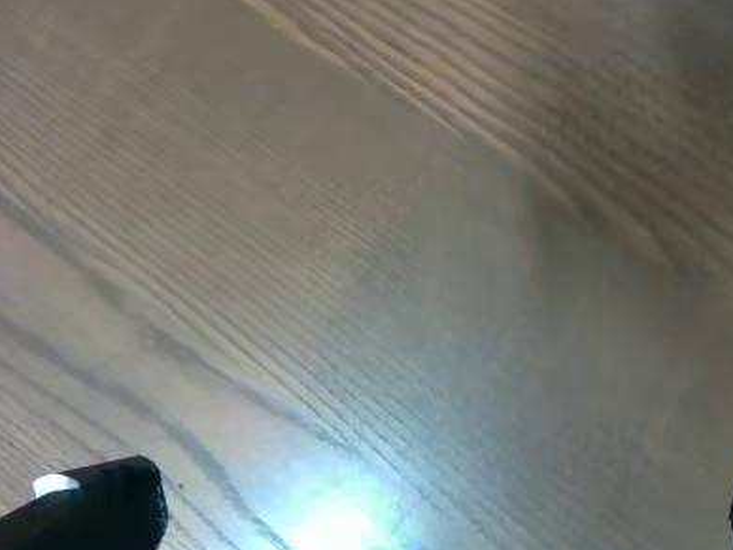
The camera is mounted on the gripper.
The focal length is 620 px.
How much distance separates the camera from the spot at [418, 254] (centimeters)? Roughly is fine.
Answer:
35 centimeters
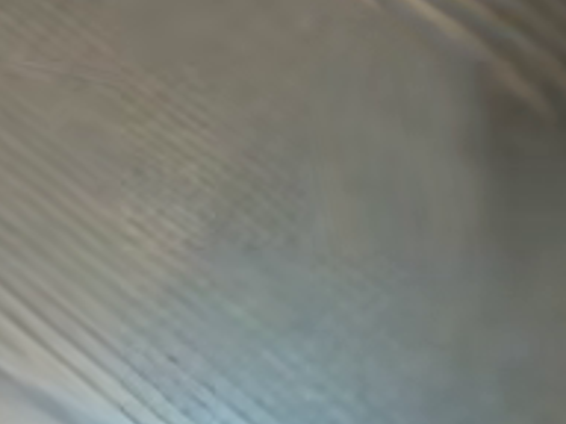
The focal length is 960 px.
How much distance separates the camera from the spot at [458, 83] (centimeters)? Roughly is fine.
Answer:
35 centimeters
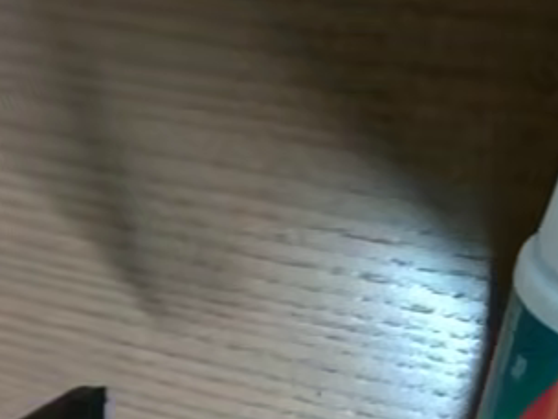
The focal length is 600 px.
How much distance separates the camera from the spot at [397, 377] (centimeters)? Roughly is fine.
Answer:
10 centimeters
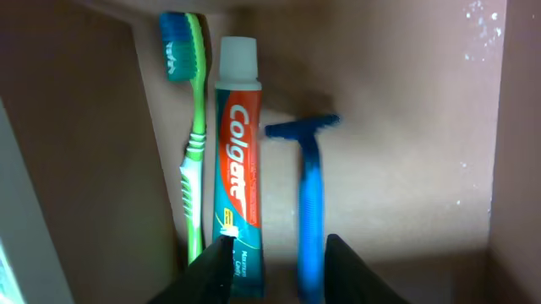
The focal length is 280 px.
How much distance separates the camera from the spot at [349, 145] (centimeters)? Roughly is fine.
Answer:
15 centimeters
